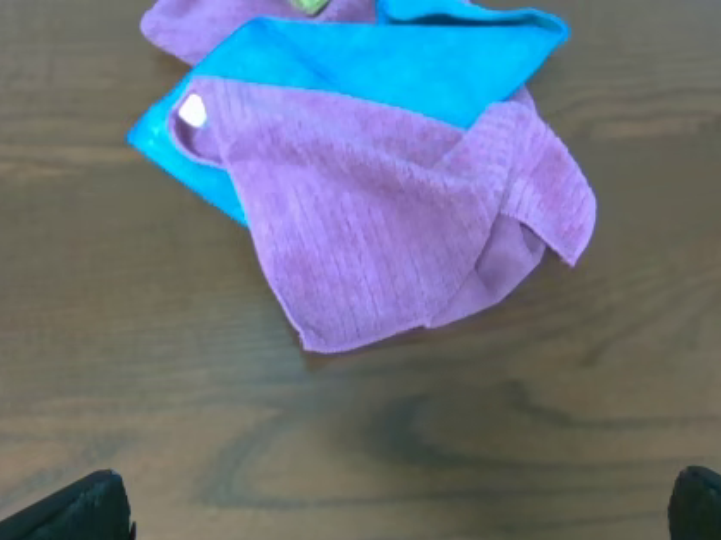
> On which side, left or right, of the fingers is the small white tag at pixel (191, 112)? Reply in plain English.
From the hand's current position, the small white tag at pixel (191, 112) is to the left.
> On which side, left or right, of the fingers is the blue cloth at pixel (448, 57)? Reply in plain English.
From the hand's current position, the blue cloth at pixel (448, 57) is to the right.
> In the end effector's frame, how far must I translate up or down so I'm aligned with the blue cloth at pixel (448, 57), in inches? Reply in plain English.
The TCP, moving up or down in the gripper frame to center on the blue cloth at pixel (448, 57), needs to go 2.7 inches up.
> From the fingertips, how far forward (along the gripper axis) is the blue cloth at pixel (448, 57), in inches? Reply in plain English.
Depth-wise, along the approach, the blue cloth at pixel (448, 57) lies in front of the fingers by 13.9 inches.
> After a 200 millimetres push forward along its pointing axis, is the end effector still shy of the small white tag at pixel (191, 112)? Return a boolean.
True
